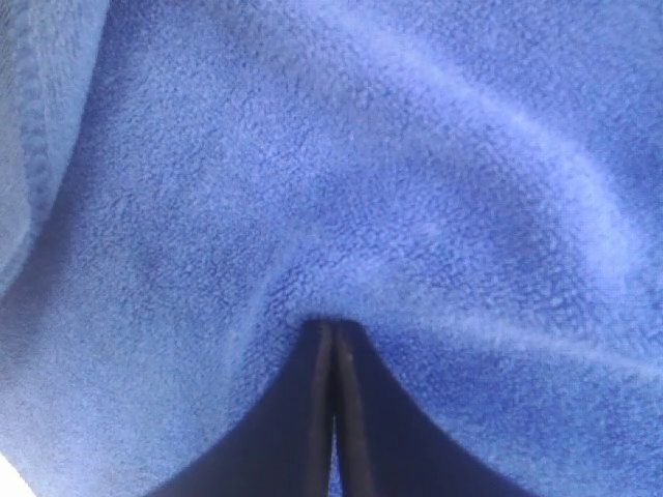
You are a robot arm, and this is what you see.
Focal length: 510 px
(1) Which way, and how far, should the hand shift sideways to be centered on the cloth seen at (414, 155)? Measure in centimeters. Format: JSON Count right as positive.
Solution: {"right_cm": 1.6}
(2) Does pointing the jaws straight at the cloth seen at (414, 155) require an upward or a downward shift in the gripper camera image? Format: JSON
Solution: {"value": "up"}
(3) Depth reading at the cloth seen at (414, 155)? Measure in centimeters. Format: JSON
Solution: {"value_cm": 10.3}
